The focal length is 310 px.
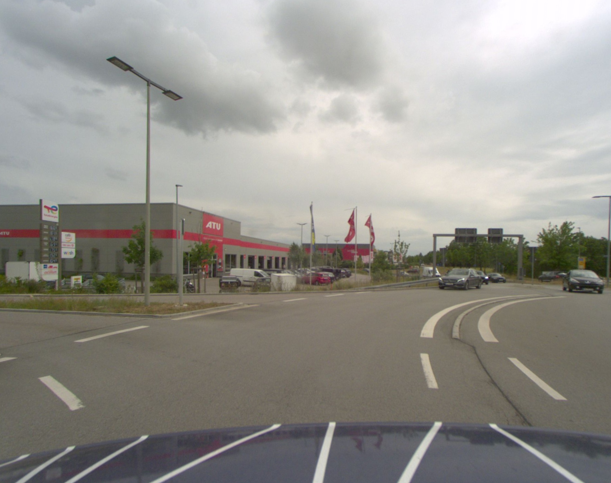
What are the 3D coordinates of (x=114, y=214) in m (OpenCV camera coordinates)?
(-22.26, -3.04, 39.58)

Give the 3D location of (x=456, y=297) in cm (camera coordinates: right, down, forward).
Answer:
(800, 296, 1566)

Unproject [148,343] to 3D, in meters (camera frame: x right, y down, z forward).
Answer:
(-3.27, 2.16, 6.78)

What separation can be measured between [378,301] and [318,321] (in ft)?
19.1

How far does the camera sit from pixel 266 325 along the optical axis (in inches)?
334

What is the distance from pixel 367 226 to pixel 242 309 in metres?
22.8

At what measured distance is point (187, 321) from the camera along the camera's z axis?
30.7ft

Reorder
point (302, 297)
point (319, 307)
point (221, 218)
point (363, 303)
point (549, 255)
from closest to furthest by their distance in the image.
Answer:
point (319, 307)
point (363, 303)
point (302, 297)
point (221, 218)
point (549, 255)

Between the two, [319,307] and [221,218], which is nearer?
[319,307]

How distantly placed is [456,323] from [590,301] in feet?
36.6

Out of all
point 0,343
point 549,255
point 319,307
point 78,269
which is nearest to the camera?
point 0,343

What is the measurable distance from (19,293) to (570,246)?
224ft

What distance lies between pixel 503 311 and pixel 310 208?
19163 millimetres

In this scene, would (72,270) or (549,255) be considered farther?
(549,255)

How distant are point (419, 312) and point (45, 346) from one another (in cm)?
1004

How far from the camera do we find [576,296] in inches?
665

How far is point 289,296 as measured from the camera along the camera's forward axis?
1705 centimetres

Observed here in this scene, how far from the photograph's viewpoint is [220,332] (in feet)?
25.1

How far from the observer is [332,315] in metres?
9.99

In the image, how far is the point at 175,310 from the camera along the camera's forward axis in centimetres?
1098

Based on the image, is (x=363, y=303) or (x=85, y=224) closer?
(x=363, y=303)

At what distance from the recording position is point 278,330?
790cm

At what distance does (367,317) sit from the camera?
9499 mm
